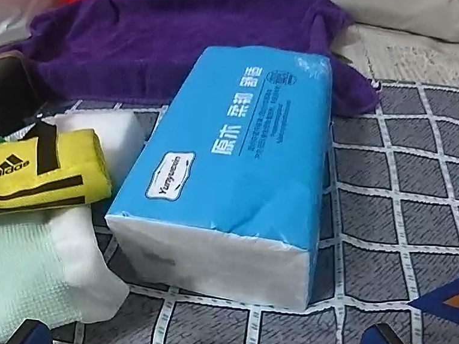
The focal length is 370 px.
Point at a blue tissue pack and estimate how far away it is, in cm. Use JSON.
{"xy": [215, 209], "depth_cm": 14.4}
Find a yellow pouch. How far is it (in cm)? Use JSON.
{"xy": [55, 169], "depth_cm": 15.9}
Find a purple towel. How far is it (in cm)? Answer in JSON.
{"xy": [132, 47], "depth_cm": 36.5}
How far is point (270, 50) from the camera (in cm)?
21.9
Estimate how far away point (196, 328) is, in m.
0.170
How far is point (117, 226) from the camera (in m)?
0.157
